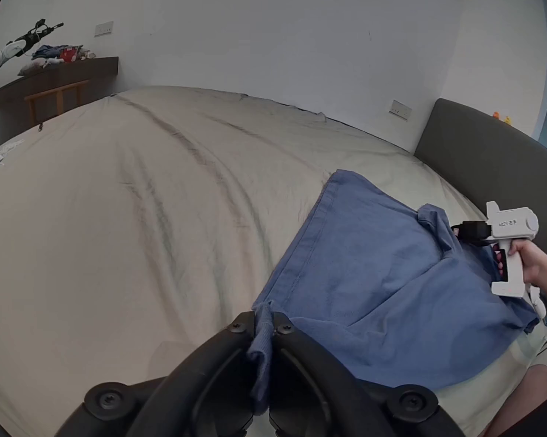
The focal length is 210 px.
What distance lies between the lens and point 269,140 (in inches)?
20.59

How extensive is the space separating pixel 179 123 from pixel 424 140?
1583 millimetres

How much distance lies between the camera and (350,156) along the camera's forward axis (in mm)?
620

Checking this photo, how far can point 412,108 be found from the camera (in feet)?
3.84

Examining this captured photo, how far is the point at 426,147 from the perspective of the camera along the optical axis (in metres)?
1.22

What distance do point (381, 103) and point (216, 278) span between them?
153.0 centimetres

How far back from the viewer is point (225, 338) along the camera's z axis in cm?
7.8

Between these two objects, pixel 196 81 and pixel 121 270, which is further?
pixel 196 81

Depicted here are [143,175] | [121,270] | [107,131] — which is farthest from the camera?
[107,131]

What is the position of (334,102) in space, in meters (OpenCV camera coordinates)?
(0.402, -0.751, 1.206)

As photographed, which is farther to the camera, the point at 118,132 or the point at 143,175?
the point at 118,132

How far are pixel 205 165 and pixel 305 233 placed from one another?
20.3 cm

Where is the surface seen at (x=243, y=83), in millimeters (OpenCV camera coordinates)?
(-174, -843, 1134)

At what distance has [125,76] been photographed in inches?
39.56

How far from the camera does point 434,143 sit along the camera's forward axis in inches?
44.35

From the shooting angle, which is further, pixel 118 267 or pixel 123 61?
pixel 123 61

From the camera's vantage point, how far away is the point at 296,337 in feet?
0.26

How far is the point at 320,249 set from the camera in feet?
0.78

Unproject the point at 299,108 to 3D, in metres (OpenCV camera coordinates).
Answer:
(0.175, -0.709, 1.236)

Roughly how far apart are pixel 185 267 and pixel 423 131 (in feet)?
5.78

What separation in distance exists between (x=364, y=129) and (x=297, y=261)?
141.8 centimetres

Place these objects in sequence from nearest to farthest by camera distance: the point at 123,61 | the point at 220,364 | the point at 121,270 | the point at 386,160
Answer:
the point at 220,364 → the point at 121,270 → the point at 386,160 → the point at 123,61

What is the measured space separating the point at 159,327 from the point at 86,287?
3.19 inches
